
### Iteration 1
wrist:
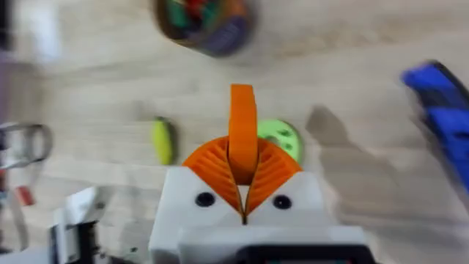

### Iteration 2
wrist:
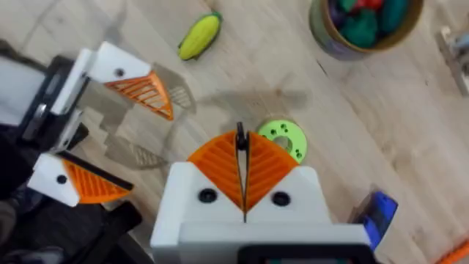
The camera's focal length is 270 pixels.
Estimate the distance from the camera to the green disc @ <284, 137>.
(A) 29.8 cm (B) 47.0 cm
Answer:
B
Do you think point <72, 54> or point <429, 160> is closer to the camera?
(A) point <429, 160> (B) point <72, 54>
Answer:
B
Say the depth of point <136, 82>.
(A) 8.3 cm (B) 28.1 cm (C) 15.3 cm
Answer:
B
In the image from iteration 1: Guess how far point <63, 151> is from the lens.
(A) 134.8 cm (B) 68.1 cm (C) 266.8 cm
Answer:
B
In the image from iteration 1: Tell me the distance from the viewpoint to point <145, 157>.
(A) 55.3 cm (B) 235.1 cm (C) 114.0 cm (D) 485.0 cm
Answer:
A
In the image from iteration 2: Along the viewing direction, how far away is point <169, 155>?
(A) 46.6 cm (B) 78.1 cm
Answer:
A
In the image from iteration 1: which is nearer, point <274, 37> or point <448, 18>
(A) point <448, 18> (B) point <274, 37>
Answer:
A
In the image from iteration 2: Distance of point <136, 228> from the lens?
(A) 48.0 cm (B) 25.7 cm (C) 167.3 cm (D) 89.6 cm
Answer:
A
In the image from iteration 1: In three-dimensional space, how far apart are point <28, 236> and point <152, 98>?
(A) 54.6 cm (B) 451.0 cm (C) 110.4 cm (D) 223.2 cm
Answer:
A
